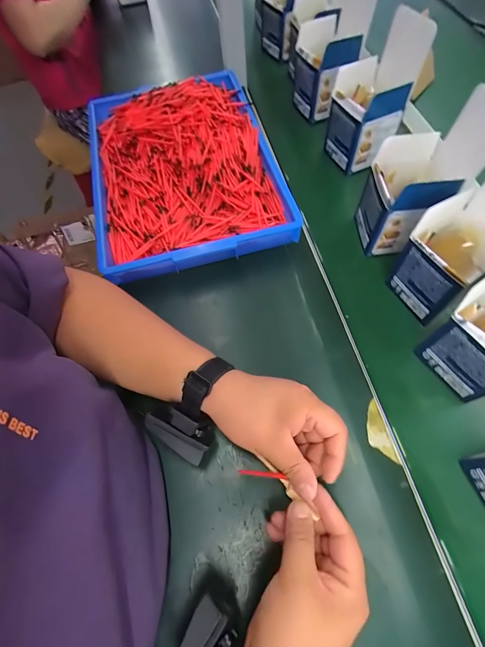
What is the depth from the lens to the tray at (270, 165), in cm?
52.2
